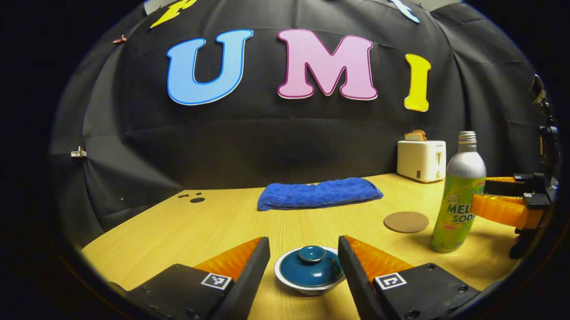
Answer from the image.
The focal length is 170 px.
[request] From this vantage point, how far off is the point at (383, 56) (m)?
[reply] 0.448
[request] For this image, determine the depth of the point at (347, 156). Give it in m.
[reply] 0.551
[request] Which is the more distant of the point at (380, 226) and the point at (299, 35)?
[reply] point at (299, 35)
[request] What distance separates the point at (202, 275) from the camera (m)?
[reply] 0.068
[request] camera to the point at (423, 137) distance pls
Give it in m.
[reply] 0.459
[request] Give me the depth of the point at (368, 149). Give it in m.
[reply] 0.544
